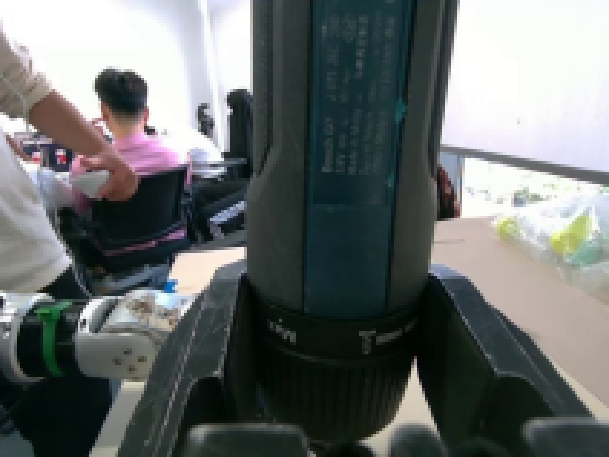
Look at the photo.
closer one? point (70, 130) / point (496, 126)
point (70, 130)
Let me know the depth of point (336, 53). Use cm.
5.8cm
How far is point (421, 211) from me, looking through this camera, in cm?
6.6cm
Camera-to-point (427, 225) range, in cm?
6.8cm
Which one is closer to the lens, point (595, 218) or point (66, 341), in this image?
point (66, 341)
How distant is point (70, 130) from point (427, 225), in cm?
87.0cm
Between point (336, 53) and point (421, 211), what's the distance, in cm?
3.0cm
